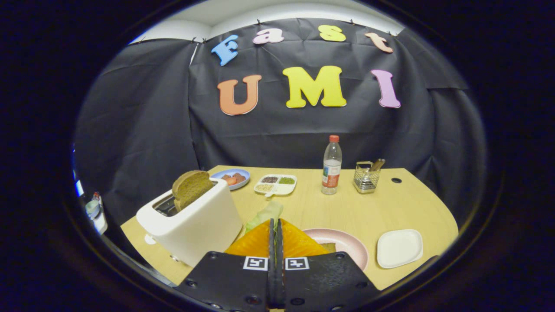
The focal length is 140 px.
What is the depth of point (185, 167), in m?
0.846
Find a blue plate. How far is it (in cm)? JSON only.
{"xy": [230, 171], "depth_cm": 68.1}
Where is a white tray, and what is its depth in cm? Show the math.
Location: (282, 189)
Edges: (254, 185), (295, 185)
Apparent size = 295 - 254 = 41 px
Physical size ~ 16.5 cm
Depth = focal length * physical size / apparent size = 140 * 16.5 / 41 = 56.3 cm
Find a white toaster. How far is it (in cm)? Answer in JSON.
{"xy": [199, 231], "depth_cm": 16.8}
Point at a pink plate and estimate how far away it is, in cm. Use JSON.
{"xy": [349, 245], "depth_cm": 22.0}
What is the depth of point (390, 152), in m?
0.708
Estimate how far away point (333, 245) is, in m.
0.230
